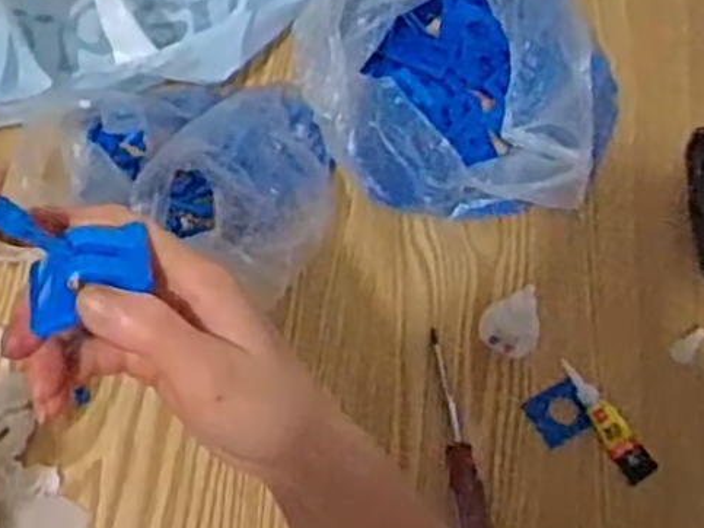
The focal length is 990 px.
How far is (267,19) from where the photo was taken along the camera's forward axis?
2.103 feet

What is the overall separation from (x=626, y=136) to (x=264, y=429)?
1.414 feet

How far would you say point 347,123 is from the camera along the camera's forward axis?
0.62 m

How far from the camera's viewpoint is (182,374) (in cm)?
32.8

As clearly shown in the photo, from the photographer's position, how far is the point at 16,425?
22.40 inches

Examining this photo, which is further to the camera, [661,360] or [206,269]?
[661,360]

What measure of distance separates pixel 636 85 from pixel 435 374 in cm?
25.7

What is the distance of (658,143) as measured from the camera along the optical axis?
68.2 cm

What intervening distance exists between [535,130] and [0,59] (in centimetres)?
36.2

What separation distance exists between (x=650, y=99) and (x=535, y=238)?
134mm

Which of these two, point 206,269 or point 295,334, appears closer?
point 206,269

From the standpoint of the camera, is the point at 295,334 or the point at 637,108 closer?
the point at 295,334

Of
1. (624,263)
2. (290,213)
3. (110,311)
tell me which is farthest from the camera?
(624,263)

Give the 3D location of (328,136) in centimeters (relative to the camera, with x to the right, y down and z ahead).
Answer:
(-1.5, -8.1, 63.3)

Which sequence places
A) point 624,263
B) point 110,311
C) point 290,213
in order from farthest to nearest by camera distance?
1. point 624,263
2. point 290,213
3. point 110,311

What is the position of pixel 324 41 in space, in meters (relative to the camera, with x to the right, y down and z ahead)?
(-0.017, -0.138, 0.615)

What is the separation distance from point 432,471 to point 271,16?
1.000 ft

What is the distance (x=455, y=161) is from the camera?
2.004 feet

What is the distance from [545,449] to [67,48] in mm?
420

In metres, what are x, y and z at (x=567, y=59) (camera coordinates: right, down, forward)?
(0.138, -0.131, 0.638)

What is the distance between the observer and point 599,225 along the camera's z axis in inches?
26.02

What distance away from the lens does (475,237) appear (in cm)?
65.6

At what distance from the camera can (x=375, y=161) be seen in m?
0.62
